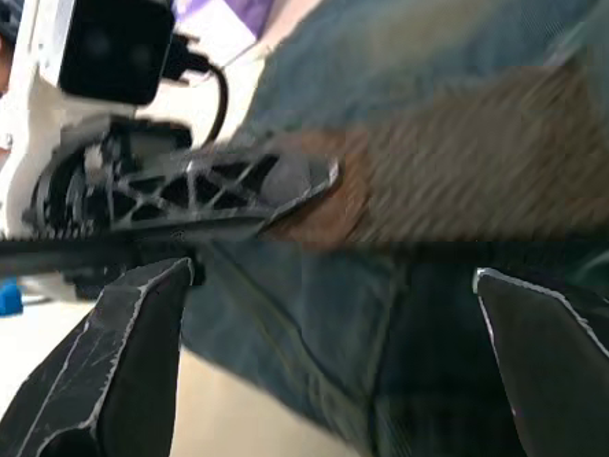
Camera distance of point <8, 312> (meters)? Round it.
Point <8, 312> sits about 0.19 m away.
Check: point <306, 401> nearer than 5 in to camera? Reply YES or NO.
NO
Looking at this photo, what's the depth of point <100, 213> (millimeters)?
About 162 mm.
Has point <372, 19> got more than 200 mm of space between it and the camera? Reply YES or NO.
YES
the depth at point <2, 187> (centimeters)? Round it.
Close to 18 cm.
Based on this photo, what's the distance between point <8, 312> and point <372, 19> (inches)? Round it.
Roughly 11 in.
